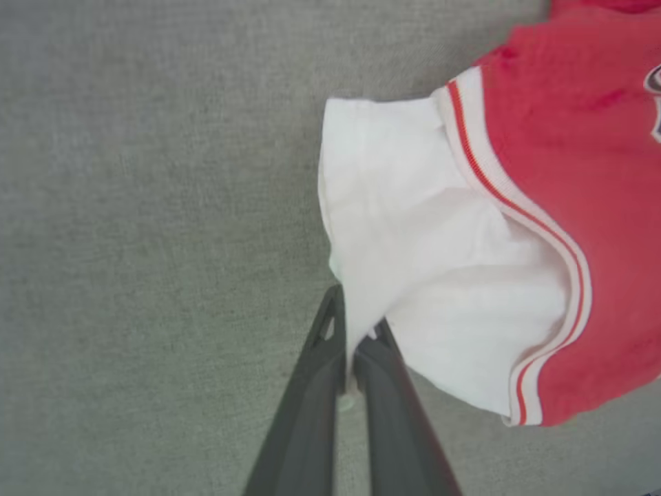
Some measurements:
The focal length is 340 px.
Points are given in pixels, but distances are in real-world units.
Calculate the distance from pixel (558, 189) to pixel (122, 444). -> 22.8 centimetres
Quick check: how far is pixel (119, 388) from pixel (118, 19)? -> 15.3 centimetres
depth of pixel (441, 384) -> 14.4 centimetres
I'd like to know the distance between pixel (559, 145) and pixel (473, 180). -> 4.7 centimetres
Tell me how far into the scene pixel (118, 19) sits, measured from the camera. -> 14.2 centimetres
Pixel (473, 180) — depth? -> 14.4 centimetres
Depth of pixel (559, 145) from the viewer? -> 14.9 centimetres
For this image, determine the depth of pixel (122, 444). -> 14.8 centimetres
